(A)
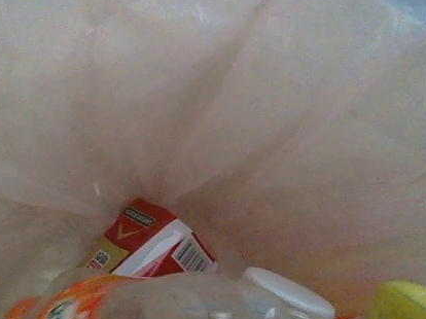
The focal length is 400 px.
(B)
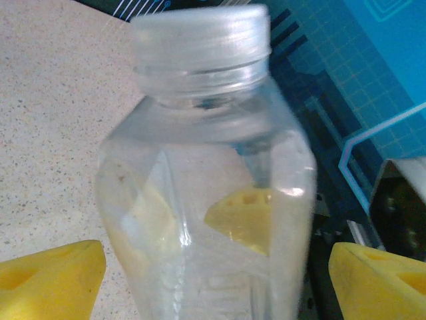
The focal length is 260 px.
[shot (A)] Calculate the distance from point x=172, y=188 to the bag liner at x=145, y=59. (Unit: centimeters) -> 11.4 centimetres.
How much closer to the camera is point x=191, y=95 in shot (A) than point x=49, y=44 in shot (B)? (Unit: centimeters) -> 24.9 centimetres.
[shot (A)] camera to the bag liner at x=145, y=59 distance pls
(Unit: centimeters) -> 14.2 centimetres.
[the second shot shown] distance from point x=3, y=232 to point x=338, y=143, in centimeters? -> 67.5 centimetres.
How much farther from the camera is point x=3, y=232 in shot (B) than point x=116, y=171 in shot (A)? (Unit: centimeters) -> 3.9 centimetres.
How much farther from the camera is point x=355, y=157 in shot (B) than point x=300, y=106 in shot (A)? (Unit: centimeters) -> 48.6 centimetres.
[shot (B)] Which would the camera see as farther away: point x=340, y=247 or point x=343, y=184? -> Point x=343, y=184.
